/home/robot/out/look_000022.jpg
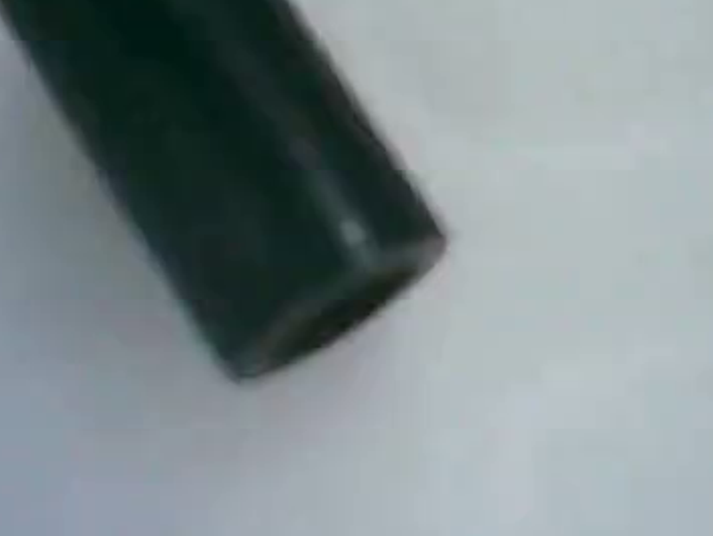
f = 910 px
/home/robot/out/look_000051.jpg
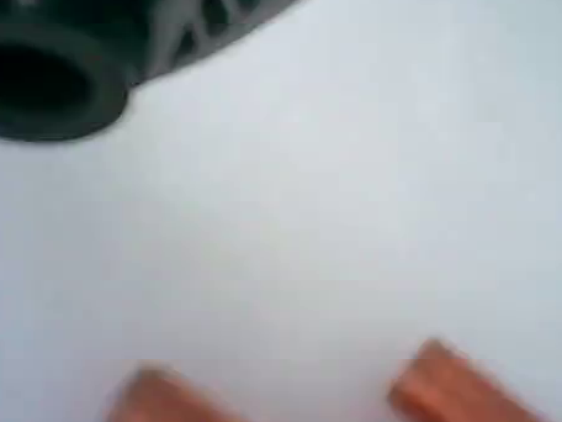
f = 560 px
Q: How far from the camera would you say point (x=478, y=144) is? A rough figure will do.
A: 15 centimetres
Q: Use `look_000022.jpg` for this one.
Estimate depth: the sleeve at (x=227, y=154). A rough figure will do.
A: 12 centimetres
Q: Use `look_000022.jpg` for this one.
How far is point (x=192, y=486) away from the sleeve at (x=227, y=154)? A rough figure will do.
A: 9 centimetres
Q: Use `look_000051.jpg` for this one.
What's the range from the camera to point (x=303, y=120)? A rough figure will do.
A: 15 centimetres
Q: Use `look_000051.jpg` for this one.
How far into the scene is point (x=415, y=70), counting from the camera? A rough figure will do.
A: 14 centimetres
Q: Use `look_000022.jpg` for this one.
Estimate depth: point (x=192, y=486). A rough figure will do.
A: 19 centimetres
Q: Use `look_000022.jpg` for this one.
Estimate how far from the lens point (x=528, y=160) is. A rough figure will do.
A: 18 centimetres
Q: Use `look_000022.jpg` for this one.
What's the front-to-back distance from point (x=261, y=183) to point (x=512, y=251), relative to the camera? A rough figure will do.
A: 6 centimetres
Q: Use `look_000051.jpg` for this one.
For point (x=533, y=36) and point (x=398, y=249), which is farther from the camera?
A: Point (x=398, y=249)
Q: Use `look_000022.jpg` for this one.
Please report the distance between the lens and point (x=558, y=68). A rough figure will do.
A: 18 centimetres
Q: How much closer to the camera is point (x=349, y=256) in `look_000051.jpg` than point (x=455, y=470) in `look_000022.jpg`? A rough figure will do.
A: 3 centimetres
